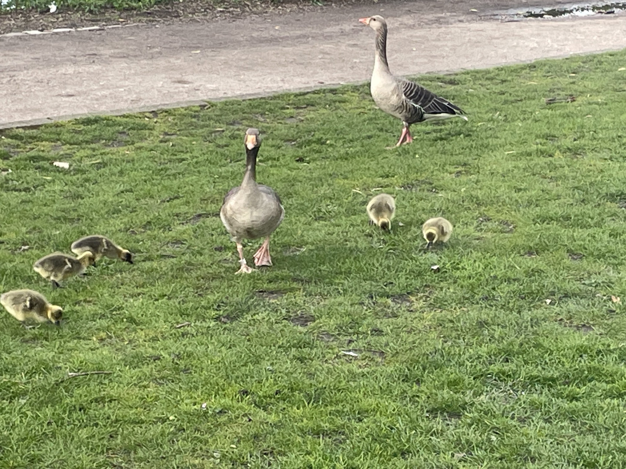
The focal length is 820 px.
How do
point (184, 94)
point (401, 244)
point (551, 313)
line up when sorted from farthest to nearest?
point (184, 94), point (401, 244), point (551, 313)

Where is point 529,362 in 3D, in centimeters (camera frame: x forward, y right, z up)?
(424, 112, -66)

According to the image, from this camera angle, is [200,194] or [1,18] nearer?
[200,194]

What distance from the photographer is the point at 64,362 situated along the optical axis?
4.26m

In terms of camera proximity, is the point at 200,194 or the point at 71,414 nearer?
the point at 71,414

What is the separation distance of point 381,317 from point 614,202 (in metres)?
2.63

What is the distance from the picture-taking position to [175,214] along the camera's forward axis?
6.35 meters

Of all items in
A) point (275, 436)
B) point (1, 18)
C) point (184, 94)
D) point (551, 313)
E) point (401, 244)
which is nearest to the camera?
point (275, 436)

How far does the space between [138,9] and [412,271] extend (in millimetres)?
11574

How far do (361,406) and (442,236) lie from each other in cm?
201

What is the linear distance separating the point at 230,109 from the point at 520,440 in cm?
632

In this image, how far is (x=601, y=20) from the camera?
16.0 m

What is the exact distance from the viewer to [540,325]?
4.59m

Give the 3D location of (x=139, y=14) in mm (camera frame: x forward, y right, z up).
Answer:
(15109, -3191, 4064)

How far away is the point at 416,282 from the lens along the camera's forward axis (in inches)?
203

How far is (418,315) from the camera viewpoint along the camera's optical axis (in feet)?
15.7

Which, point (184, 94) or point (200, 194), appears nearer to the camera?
point (200, 194)

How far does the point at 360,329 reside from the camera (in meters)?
4.61

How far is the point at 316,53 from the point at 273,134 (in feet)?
14.7

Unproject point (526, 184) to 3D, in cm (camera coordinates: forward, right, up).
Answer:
(684, 178, 42)

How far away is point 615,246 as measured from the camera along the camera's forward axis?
5.52 m

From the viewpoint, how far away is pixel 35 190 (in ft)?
22.3

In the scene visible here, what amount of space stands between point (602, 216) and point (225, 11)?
11.2 m
